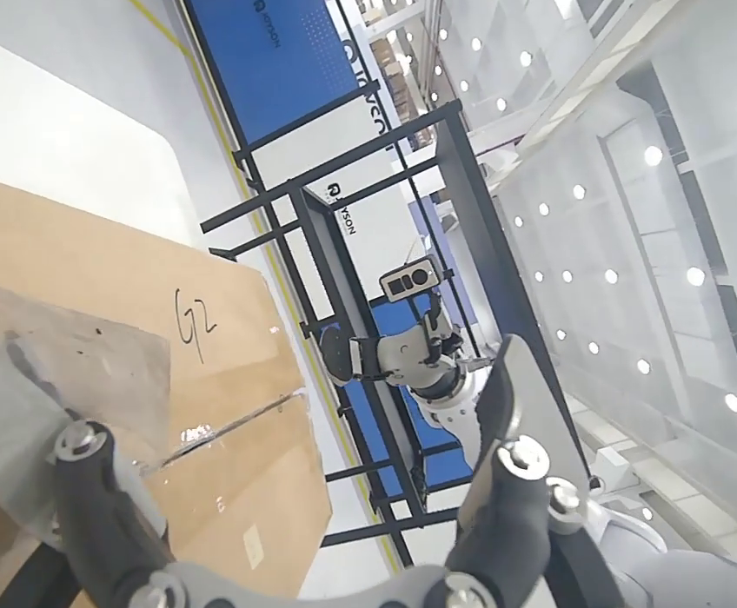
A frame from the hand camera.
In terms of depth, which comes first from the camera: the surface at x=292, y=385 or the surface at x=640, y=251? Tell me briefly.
The surface at x=292, y=385 is nearer.
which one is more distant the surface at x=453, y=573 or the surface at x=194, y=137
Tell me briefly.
The surface at x=194, y=137, it's more distant.
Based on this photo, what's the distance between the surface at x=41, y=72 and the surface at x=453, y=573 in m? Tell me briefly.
0.58 metres or so.
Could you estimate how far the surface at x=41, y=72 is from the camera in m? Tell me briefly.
The surface at x=41, y=72 sits about 0.40 metres away.
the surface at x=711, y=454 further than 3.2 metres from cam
yes
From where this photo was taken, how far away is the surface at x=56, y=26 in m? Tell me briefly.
That's 1.48 metres.
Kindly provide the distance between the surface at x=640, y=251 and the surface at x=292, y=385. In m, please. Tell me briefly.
5.66 metres
